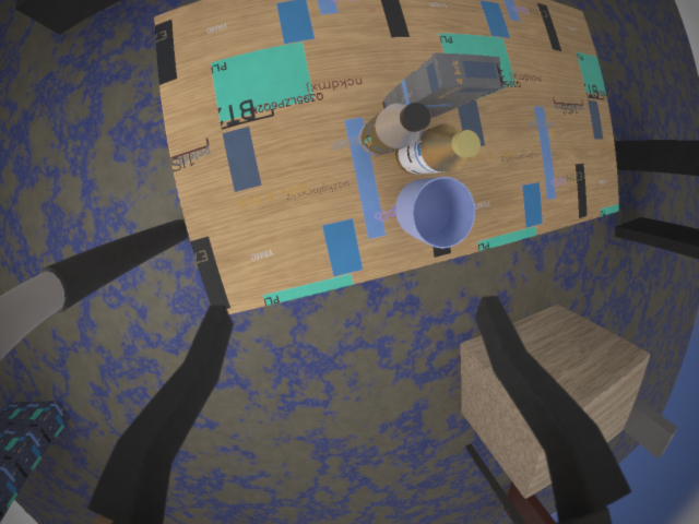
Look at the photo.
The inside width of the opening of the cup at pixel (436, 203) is 9.6 centimeters.
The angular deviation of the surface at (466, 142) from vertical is 90°.
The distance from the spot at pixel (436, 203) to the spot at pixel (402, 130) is 19.6 centimeters.
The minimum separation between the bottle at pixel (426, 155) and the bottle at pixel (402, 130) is 0.8 centimeters.
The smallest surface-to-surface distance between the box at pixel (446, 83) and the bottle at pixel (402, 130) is 0.7 centimeters.
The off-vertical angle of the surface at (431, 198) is 90°.
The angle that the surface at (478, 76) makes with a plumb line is 90°.
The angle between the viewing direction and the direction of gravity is 17°.
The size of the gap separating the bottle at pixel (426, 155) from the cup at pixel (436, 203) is 0.7 centimeters.
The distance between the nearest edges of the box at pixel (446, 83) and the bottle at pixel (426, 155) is 2.9 centimeters.
